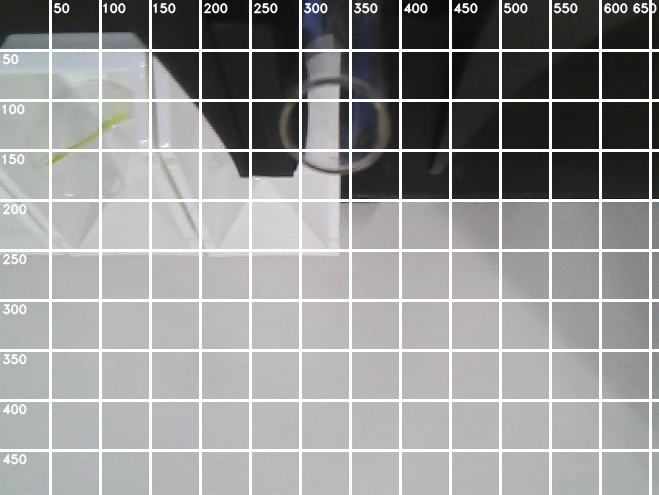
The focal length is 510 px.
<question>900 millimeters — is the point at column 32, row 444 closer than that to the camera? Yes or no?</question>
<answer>yes</answer>
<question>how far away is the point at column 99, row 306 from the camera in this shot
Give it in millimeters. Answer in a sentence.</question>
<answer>It's roughly 622 millimeters from the lens.</answer>
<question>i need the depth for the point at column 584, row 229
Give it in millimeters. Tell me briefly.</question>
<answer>Roughly 672 millimeters from the viewpoint.</answer>
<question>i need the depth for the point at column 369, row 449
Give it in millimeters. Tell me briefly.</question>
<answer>Roughly 548 millimeters from the viewpoint.</answer>
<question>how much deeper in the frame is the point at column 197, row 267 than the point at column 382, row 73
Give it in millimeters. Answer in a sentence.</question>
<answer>The point at column 197, row 267 is farther by 561 millimeters.</answer>
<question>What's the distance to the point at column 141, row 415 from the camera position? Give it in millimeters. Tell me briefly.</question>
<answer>Approximately 564 millimeters.</answer>
